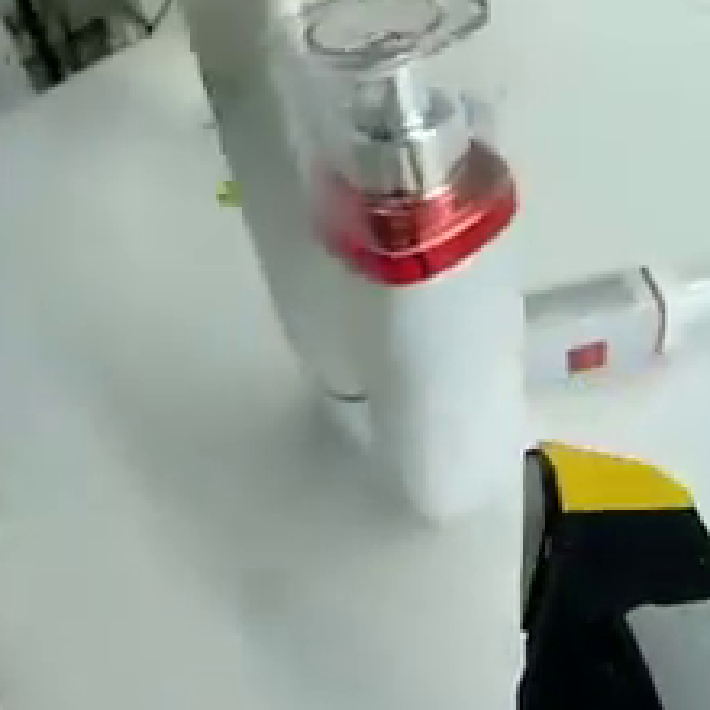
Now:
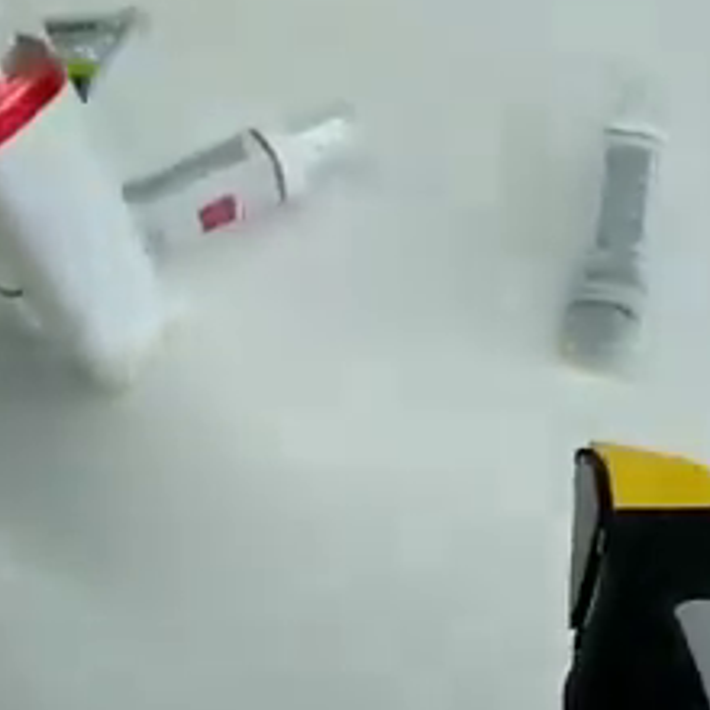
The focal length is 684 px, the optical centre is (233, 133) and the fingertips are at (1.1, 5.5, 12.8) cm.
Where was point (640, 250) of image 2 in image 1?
out of view
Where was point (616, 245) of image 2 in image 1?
out of view
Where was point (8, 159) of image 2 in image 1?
[426, 291]
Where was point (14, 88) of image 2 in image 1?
[462, 217]
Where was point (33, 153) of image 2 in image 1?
[452, 286]
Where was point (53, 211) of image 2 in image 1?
[446, 345]
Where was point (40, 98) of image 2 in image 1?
[485, 232]
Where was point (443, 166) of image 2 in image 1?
out of view
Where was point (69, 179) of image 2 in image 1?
[471, 312]
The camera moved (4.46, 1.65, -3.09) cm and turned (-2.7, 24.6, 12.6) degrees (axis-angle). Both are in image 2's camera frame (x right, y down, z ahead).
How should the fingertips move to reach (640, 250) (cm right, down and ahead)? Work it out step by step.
Match in image 1: out of view, so can't triangulate
Depth: about 21.4 cm
Right of the camera: about 14.8 cm
Down from the camera: about 4.2 cm
Offset = (right, down, depth) - fingertips = (14.8, 4.2, 21.4) - (1.1, 5.5, 12.8) = (13.7, -1.3, 8.6) cm
Between the fingers? no
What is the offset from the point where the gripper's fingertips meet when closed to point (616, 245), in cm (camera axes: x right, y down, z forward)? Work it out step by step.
Match in image 1: out of view, so can't triangulate
Depth: about 22.0 cm
Right of the camera: about 14.0 cm
Down from the camera: about 4.1 cm
Offset = (right, down, depth) - fingertips = (14.0, 4.1, 22.0) - (1.1, 5.5, 12.8) = (12.9, -1.4, 9.2) cm
Between the fingers? no
